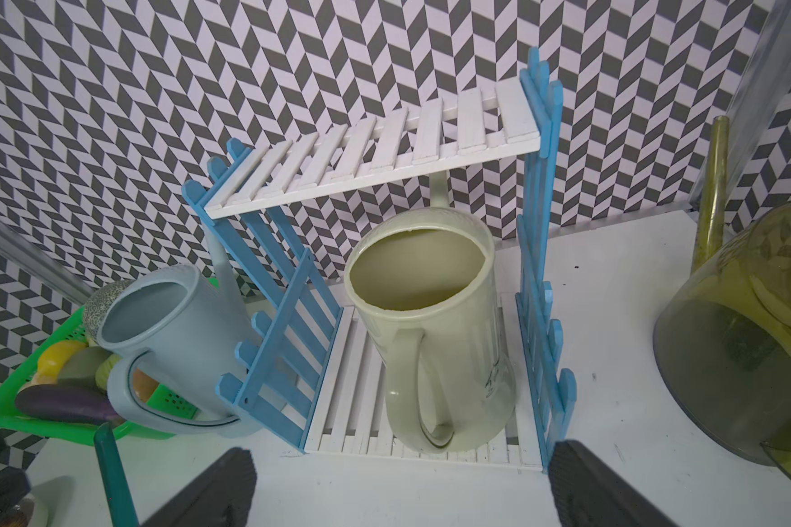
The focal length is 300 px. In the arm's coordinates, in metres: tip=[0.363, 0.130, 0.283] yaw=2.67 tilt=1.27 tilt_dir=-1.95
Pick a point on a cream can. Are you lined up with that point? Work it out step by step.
Cream can: pixel (436, 336)
Spot straight below the gripper: below the image
Gap right in the image ≈ 0.019 m
Gap up in the image ≈ 0.090 m
Image right, in the arm's axes = (cos(yaw), sin(yaw)) = (cos(2.67), sin(2.67)) = (-0.891, 0.454)
Image up, in the arm's axes = (-sin(yaw), cos(yaw)) = (-0.454, -0.891)
Move = gap right * image right + gap up * image up = 0.019 * (-0.891, 0.454) + 0.090 * (-0.454, -0.891) = (-0.058, -0.072) m
Target = tip + move = (0.363, 0.130) + (-0.058, -0.072) = (0.305, 0.058) m
Length of the move = sqrt((-0.058)^2 + (-0.072)^2) = 0.092 m
Lined up (within 0.02 m)? 0.092 >= 0.02, so no
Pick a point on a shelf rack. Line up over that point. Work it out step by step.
Shelf rack: pixel (389, 140)
Spot straight below the gripper: below the image
Gap right in the image ≈ 0.012 m
Gap up in the image ≈ 0.205 m
Image right, in the arm's axes = (cos(yaw), sin(yaw)) = (cos(2.67), sin(2.67)) = (-0.891, 0.454)
Image up, in the arm's axes = (-sin(yaw), cos(yaw)) = (-0.454, -0.891)
Move = gap right * image right + gap up * image up = 0.012 * (-0.891, 0.454) + 0.205 * (-0.454, -0.891) = (-0.104, -0.177) m
Target = tip + move = (0.363, 0.130) + (-0.104, -0.177) = (0.259, -0.047) m
Length of the move = sqrt((-0.104)^2 + (-0.177)^2) = 0.205 m
Lined up already (within 0.02 m)? 0.205 >= 0.02, so no
